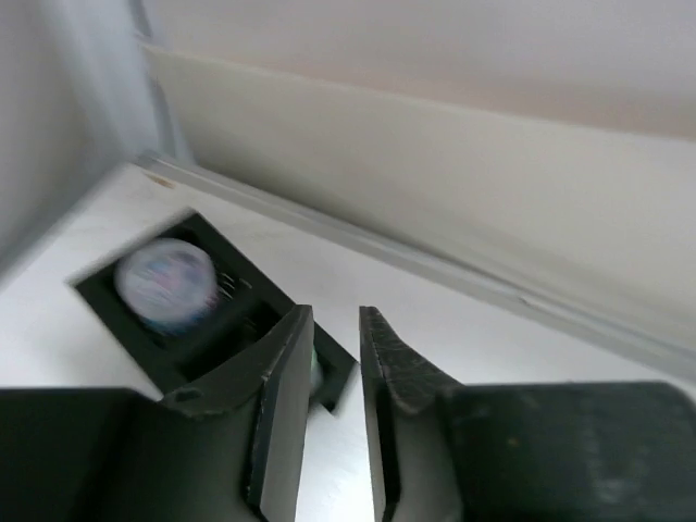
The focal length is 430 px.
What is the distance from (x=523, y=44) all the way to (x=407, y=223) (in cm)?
24.3

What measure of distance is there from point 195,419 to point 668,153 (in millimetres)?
399

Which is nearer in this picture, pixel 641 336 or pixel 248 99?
pixel 248 99

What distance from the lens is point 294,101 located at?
0.450 metres

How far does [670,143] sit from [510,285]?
0.807ft

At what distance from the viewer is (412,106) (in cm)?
38.8

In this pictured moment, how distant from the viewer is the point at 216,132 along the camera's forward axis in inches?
21.71

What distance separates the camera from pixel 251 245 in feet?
1.627

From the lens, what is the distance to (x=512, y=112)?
360 mm

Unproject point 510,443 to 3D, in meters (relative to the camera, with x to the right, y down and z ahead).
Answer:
(0.012, 0.013, 0.031)

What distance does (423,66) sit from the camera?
14.42 inches

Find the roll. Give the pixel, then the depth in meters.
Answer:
[163, 285], 0.298 meters

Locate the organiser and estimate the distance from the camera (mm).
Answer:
(131,326), 288 mm

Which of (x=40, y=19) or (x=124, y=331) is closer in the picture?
(x=124, y=331)

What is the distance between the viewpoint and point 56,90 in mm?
507

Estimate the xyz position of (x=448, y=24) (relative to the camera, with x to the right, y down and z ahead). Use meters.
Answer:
(0.077, -0.190, 0.331)

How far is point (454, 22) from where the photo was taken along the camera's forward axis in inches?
12.91

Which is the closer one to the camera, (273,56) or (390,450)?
(390,450)
